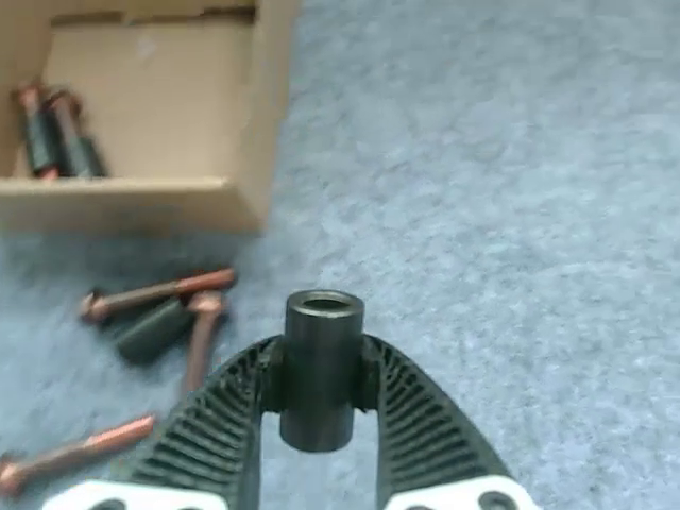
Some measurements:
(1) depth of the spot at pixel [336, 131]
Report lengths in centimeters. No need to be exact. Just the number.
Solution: 26
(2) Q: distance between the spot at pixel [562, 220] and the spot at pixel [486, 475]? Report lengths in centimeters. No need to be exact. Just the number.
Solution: 18
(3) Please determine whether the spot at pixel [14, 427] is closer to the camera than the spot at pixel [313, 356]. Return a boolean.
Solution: false
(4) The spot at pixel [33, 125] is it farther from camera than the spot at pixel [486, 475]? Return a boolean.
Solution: true
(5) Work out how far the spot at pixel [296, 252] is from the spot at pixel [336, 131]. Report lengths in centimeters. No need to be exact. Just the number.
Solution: 7
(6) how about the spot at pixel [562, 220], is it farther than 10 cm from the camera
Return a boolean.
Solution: true
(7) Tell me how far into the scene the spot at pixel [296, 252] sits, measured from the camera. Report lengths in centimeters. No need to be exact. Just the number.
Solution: 24
